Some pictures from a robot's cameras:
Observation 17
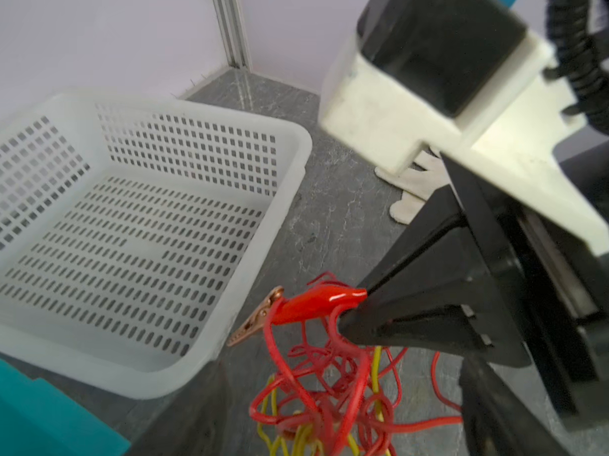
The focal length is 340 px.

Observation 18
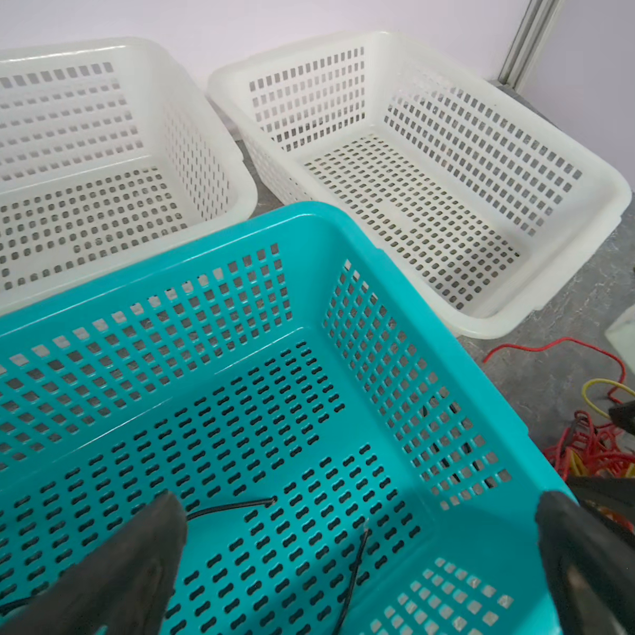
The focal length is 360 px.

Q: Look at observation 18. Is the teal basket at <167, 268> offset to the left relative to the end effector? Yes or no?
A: yes
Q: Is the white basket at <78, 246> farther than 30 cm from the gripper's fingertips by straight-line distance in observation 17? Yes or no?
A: yes
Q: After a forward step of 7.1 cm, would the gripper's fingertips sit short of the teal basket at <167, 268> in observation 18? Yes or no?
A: yes
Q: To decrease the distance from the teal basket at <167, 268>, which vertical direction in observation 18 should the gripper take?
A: up
